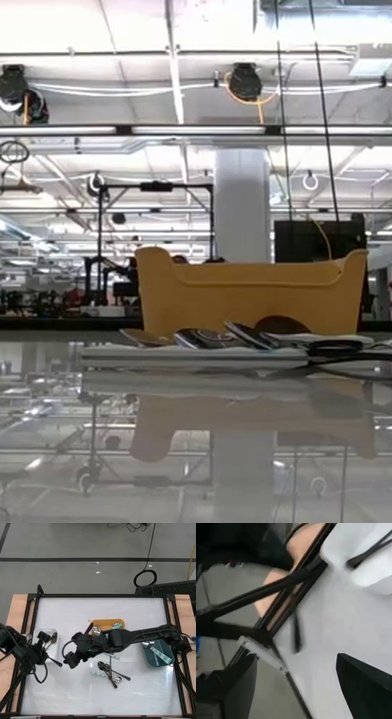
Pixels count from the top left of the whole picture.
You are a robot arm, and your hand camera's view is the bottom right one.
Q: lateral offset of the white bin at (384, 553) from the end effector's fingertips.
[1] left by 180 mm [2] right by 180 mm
[2] right by 180 mm
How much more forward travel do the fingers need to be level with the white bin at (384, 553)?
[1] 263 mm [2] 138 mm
[1] 263 mm
